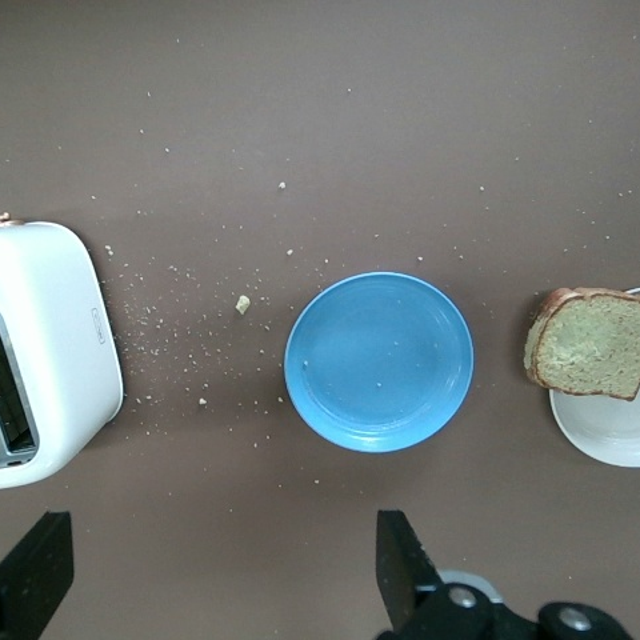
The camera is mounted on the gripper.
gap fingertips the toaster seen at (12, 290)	32.0 cm
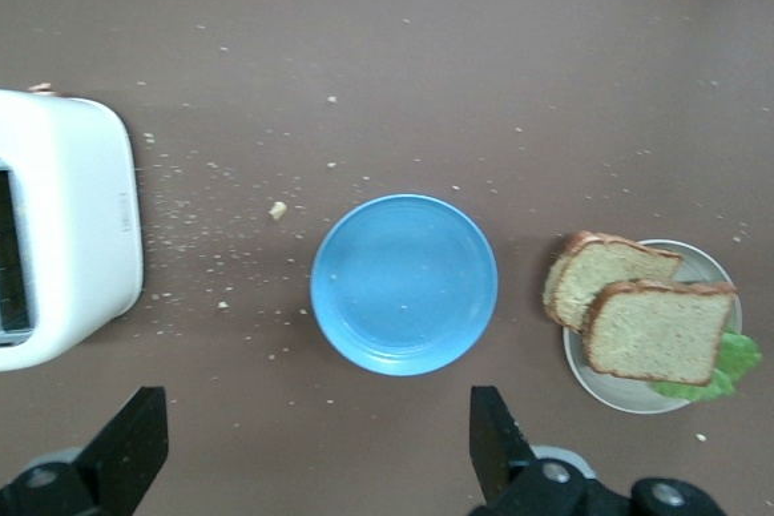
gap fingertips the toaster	32.3 cm
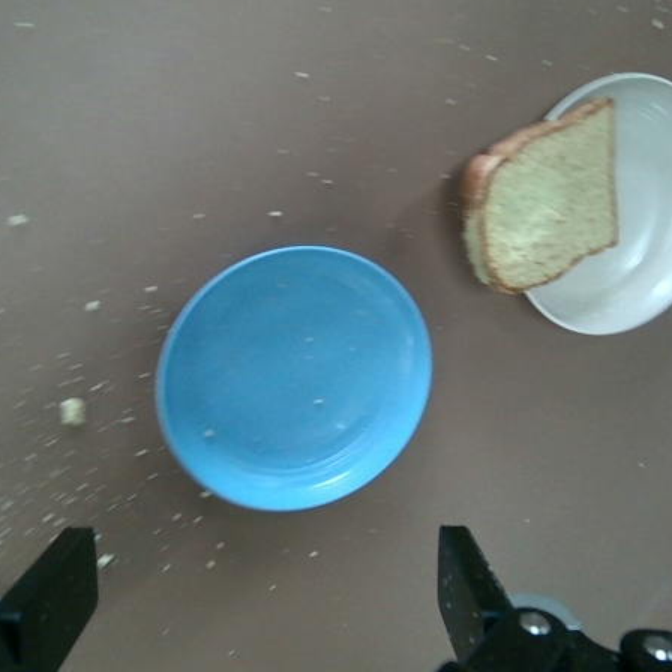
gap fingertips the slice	32.2 cm
